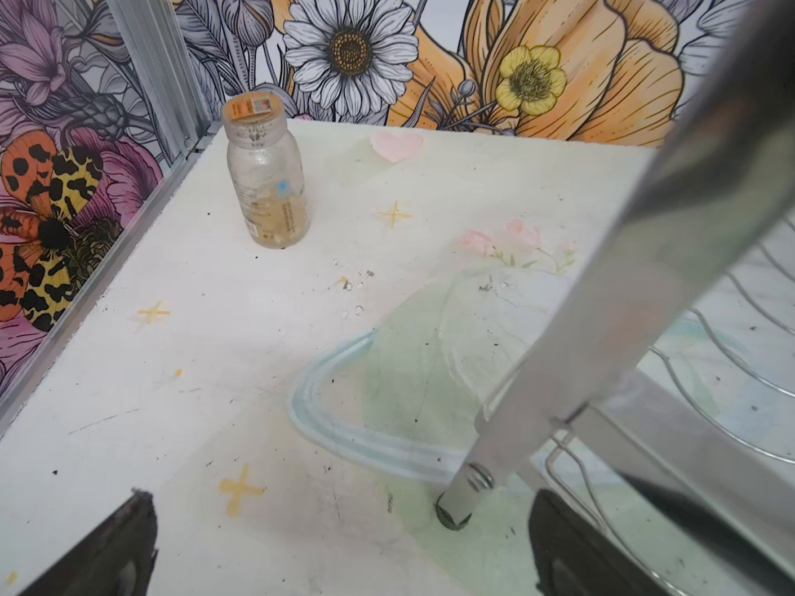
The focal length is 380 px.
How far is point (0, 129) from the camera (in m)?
0.243
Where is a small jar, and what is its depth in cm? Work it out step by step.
Location: (262, 150)
Opposite edges: (231, 178), (300, 161)
Size in the image = sqrt((300 - 231)^2 + (178 - 161)^2) = 71 px
Real size: about 4.5 cm
Distance = focal length * real size / size in the image = 380 * 4.5 / 71 = 24.1 cm
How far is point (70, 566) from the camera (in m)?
0.071
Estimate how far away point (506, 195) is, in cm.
31.0
